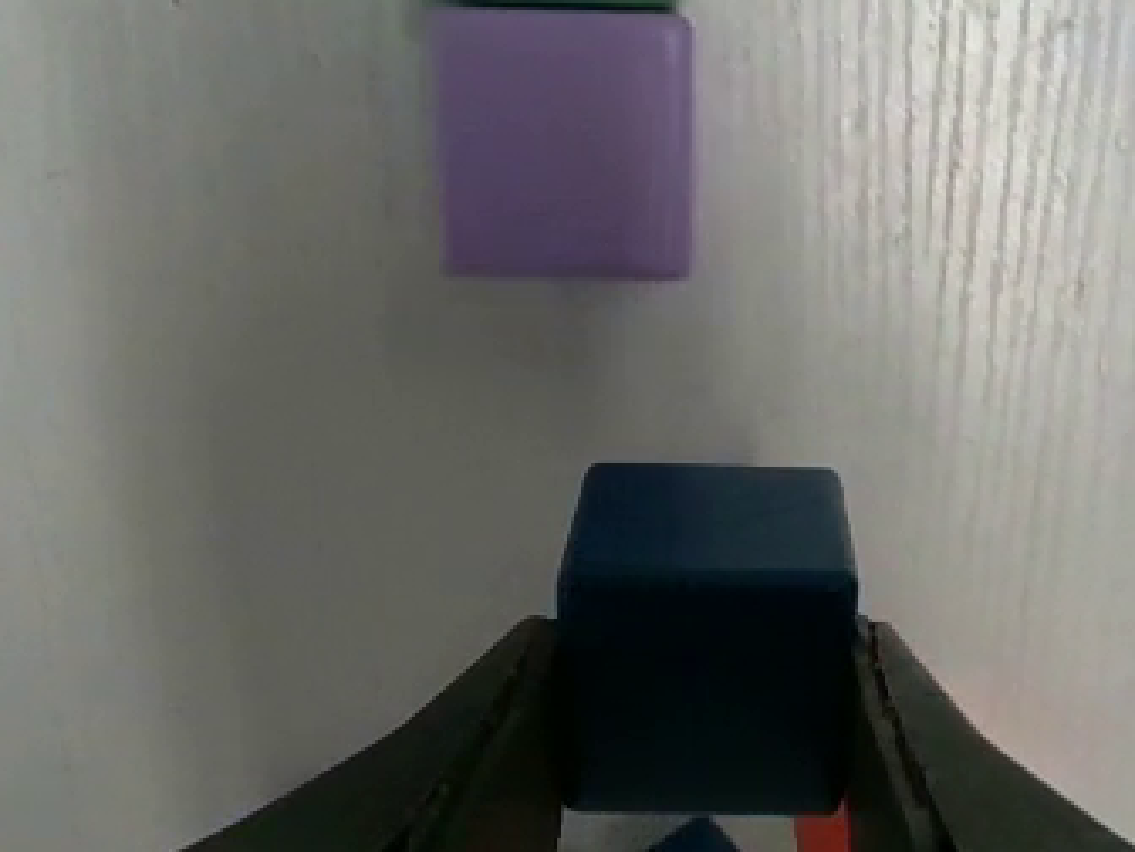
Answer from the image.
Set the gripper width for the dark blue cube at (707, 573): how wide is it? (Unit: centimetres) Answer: 2.9 cm
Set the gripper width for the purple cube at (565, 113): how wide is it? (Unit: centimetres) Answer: 2.8 cm
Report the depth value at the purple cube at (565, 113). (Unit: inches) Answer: 5.8 in
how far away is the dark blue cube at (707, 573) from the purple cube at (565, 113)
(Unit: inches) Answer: 2.2 in
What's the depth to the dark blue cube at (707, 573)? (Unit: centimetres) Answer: 12.8 cm
